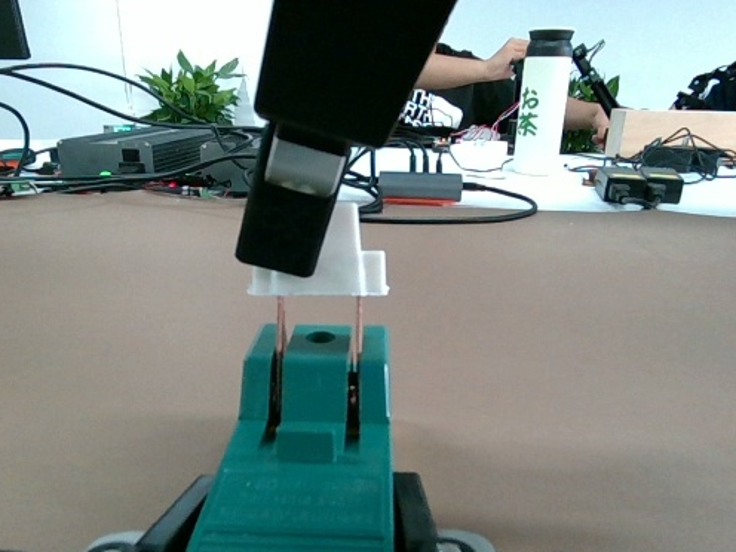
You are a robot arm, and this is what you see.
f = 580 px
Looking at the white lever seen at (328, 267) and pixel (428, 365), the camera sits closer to the white lever seen at (328, 267).
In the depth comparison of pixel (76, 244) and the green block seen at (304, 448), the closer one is the green block seen at (304, 448).
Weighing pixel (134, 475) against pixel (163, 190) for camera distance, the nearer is pixel (134, 475).
